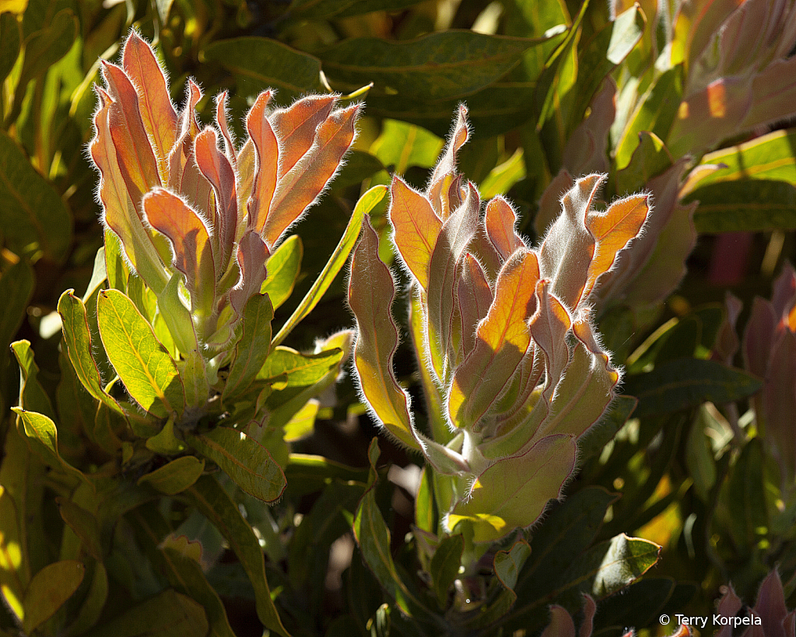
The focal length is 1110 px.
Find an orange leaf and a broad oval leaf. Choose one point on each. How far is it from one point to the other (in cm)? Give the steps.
Orange leaf: pixel (377, 338), depth ~ 38.8 cm
Broad oval leaf: pixel (138, 355), depth ~ 38.3 cm
Gap in the image plane ~ 8.2 cm
Depth gap = 38.8 - 38.3 = 0.5 cm
Distance = sqrt(gap in the image plane**2 + depth gap**2) = sqrt(8.2**2 + 0.5**2) = 8.2 cm
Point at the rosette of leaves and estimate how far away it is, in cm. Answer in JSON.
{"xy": [202, 277], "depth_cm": 37.9}
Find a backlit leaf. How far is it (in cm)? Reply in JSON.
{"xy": [238, 544], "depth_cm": 41.7}
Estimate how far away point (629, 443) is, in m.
0.553
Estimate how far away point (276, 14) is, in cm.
53.1
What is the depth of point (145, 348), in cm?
38.3
